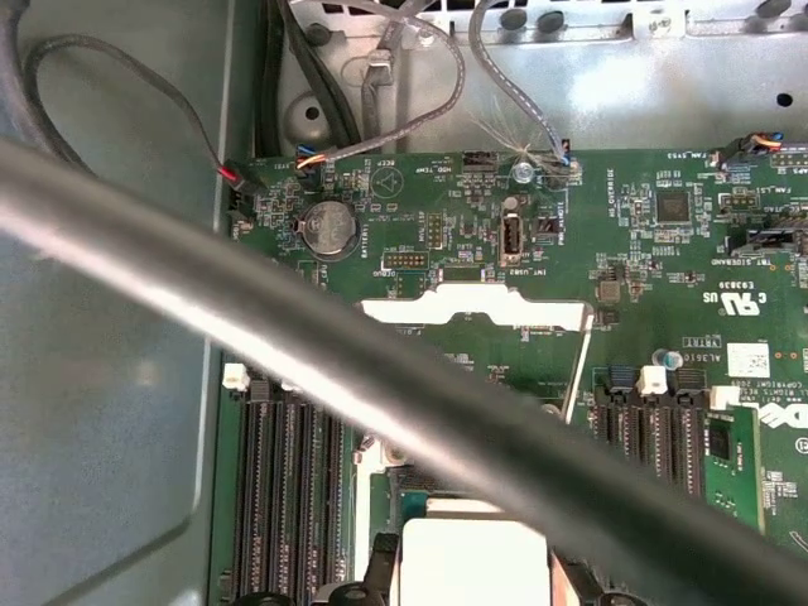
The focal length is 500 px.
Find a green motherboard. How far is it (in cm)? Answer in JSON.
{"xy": [654, 253], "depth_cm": 17.4}
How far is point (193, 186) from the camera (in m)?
0.170
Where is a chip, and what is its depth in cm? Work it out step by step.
Pixel: (672, 202)
Endpoints: (657, 207), (688, 207)
Apparent size = 688 − 657 = 31 px
Physical size ≈ 1.1 cm
Distance = focal length × physical size ÷ apparent size = 500 × 1.1 ÷ 31 = 17.7 cm
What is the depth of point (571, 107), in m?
0.198
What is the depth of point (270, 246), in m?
0.189
